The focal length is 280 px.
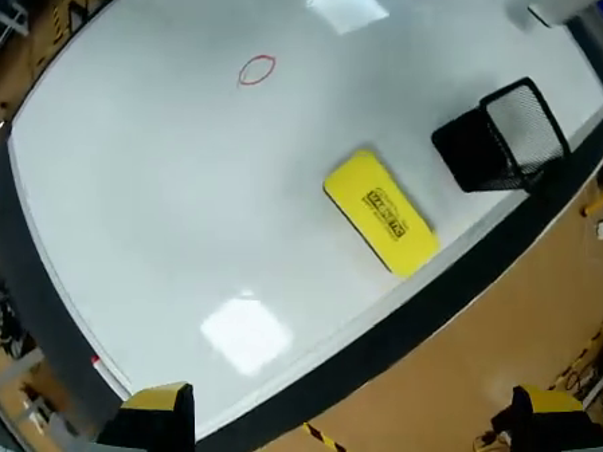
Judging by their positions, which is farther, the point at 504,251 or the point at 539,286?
the point at 539,286

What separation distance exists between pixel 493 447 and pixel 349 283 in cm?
191.1

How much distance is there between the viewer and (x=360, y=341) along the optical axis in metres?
0.26

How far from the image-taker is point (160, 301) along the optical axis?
26.1 centimetres

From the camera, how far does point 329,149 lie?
25.4 cm

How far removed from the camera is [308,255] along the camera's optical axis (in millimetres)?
256

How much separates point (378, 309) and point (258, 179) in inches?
6.56

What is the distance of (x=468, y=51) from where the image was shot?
24.8cm

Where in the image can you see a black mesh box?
(505, 137)

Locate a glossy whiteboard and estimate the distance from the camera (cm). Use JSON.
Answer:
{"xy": [171, 196], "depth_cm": 25.7}

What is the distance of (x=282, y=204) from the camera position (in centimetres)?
25.5

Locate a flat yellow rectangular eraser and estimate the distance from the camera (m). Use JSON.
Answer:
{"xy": [382, 209], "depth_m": 0.229}

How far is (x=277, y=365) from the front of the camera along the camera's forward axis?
10.25 inches

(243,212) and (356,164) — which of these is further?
(243,212)

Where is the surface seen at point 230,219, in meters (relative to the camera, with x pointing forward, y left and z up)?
(0.257, 0.066, 0.007)

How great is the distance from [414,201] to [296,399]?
241mm

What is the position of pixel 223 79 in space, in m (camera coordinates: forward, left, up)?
(0.254, 0.084, 0.149)

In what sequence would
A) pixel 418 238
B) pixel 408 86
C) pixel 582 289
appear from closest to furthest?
pixel 418 238 < pixel 408 86 < pixel 582 289

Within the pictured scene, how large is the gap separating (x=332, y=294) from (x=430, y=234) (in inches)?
4.16

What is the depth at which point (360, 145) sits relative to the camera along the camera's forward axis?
25.3cm
